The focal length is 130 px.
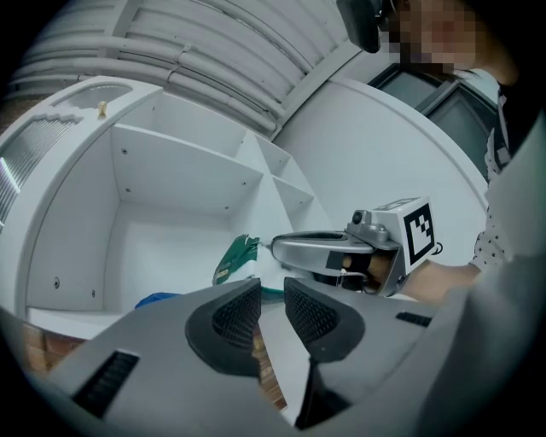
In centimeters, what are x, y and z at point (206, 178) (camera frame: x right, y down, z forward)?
(-17.9, -10.1, 31.4)

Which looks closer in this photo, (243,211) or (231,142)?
(243,211)

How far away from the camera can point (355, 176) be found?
73.8cm

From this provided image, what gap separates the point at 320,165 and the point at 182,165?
36.96 inches

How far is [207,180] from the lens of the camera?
0.32 metres

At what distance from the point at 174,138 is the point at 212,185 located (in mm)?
158

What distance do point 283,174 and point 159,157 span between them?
60.3cm

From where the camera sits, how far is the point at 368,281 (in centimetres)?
11.9

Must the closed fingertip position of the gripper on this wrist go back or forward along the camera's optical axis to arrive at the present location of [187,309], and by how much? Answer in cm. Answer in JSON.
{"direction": "back", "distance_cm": 5.9}

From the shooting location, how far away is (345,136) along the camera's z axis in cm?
79.6

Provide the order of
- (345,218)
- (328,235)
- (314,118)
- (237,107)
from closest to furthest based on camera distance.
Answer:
(328,235) < (345,218) < (237,107) < (314,118)

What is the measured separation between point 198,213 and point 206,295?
42.1 centimetres

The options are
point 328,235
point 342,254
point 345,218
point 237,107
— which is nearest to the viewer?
point 342,254

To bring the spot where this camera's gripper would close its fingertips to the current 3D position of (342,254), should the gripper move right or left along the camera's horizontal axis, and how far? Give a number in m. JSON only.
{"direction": "right", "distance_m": 0.058}

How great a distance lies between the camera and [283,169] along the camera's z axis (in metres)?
0.72

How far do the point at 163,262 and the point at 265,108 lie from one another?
1646 mm

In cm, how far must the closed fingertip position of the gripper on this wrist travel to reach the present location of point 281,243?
3.4

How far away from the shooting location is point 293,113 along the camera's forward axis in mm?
1207

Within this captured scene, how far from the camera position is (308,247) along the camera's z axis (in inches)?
4.79

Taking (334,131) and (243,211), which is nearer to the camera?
(243,211)

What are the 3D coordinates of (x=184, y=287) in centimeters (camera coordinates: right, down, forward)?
(-23.5, 18.8, 27.7)

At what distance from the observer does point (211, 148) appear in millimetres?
527

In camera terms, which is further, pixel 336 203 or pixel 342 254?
pixel 336 203

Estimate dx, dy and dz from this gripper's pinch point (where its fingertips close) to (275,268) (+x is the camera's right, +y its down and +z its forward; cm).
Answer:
(-0.6, 0.2, 2.1)

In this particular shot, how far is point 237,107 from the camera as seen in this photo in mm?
841

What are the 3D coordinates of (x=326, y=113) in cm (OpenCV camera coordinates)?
(47.5, -92.1, 92.2)

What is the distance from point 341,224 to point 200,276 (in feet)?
2.63
